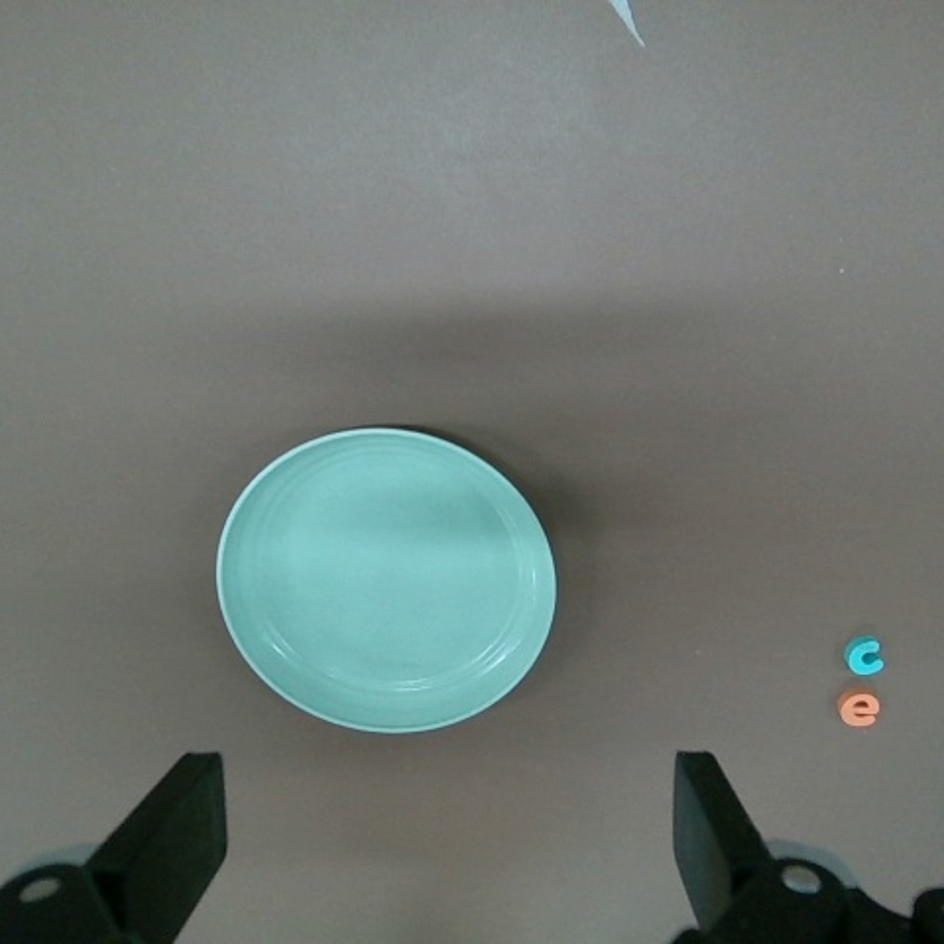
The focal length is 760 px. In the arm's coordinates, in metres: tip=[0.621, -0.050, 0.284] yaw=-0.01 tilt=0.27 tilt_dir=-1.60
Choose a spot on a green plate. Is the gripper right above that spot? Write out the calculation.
Green plate: pixel (386, 579)
Where the gripper would land: (482, 409)
Error right in the picture ~ -0.061 m
Error up in the picture ~ -0.104 m
Picture right, in the arm's axes = (cos(yaw), sin(yaw)) = (cos(-0.01), sin(-0.01)) = (1.000, -0.010)
Picture up, in the arm's axes = (-sin(yaw), cos(yaw)) = (0.010, 1.000)
Move = error right * picture right + error up * picture up = -0.061 * (1.000, -0.010) + (-0.104) * (0.010, 1.000) = (-0.062, -0.103) m
Goal = tip + move = (0.621, -0.050) + (-0.062, -0.103) = (0.559, -0.153) m
Distance to move = sqrt((-0.062)**2 + (-0.103)**2) = 0.120 m
Lined up (within 0.02 m)? 0.120 >= 0.02, so no
